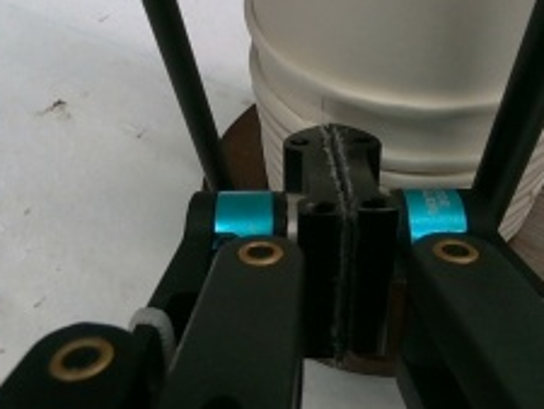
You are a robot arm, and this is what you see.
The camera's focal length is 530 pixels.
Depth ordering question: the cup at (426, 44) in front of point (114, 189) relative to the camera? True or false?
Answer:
true
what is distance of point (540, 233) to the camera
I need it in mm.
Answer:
I'd say 145 mm.
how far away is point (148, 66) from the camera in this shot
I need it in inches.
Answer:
8.4 in or so.
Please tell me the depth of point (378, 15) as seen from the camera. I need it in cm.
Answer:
Depth: 8.3 cm.
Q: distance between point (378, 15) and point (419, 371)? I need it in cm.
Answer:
About 5.4 cm apart.
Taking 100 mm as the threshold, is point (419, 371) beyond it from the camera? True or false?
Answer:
false
